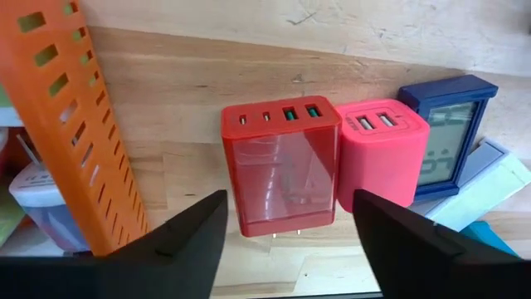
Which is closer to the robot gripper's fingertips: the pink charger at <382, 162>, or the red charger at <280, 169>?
the red charger
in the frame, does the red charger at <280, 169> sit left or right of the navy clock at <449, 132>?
left
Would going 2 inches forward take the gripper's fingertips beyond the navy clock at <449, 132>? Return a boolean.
true
